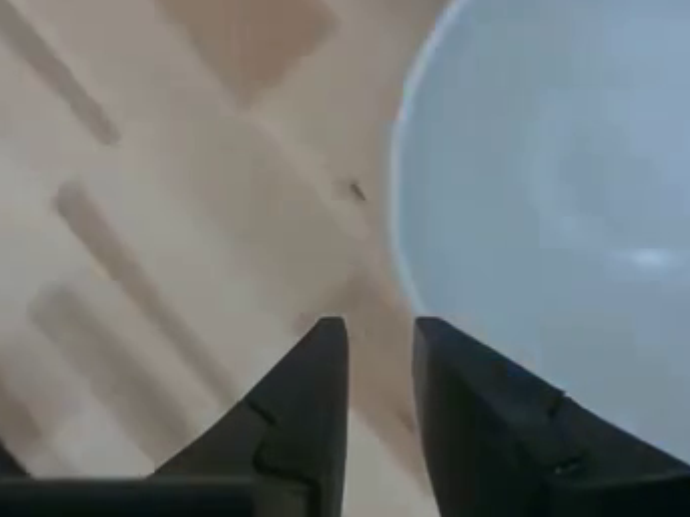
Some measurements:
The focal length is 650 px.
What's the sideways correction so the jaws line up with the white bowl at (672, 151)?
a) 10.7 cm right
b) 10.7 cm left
a)
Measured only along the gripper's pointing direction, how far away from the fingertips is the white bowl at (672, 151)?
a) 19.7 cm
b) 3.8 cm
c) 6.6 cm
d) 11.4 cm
d)
